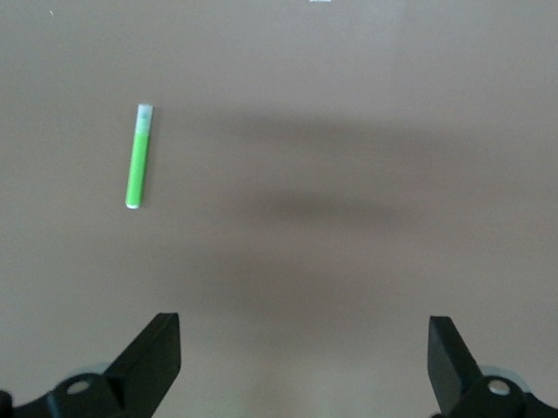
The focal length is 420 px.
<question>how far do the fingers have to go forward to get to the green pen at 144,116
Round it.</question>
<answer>Roughly 33 cm.</answer>
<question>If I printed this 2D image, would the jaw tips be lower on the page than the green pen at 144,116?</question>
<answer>Yes.</answer>
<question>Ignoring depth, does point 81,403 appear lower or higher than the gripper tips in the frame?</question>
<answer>In the frame, point 81,403 appears lower than the gripper tips.</answer>
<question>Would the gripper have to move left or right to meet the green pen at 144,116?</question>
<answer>Left, no doubt.</answer>
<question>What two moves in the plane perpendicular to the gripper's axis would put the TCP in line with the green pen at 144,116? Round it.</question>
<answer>Shift 21 cm to the left and 9 cm up.</answer>
